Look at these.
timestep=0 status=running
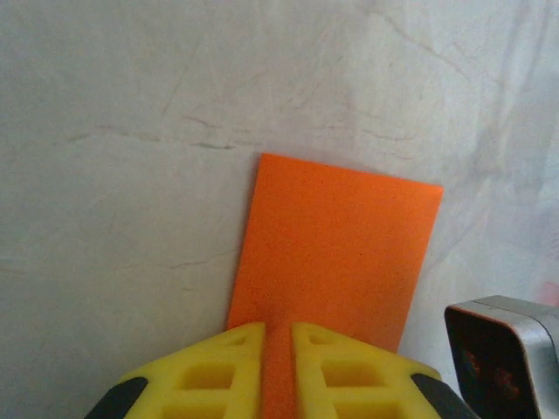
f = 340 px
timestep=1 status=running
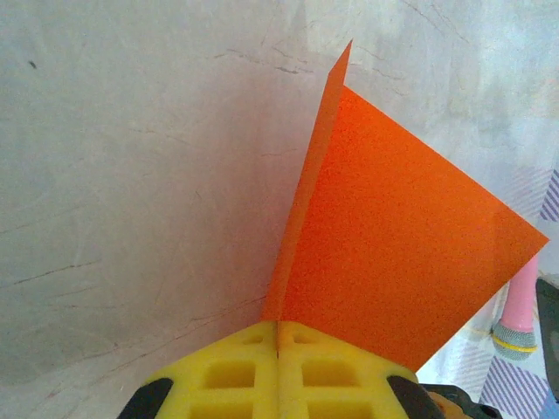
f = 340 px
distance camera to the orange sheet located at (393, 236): 15 centimeters
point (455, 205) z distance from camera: 16 centimeters
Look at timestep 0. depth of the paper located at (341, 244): 12 centimeters
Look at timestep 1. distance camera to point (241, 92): 10 centimeters
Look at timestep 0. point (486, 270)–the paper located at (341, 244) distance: 14 centimeters
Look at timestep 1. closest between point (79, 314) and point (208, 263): point (79, 314)
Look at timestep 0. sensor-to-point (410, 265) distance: 15 centimeters
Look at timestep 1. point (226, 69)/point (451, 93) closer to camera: point (226, 69)
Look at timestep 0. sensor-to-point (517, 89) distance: 17 centimeters
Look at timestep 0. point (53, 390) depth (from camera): 7 centimeters
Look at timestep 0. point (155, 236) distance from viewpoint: 7 centimeters
